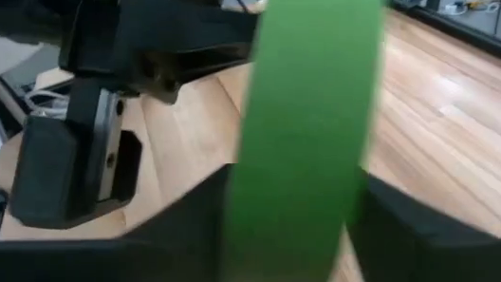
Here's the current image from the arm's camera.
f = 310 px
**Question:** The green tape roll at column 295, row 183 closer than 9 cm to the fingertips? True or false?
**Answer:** True.

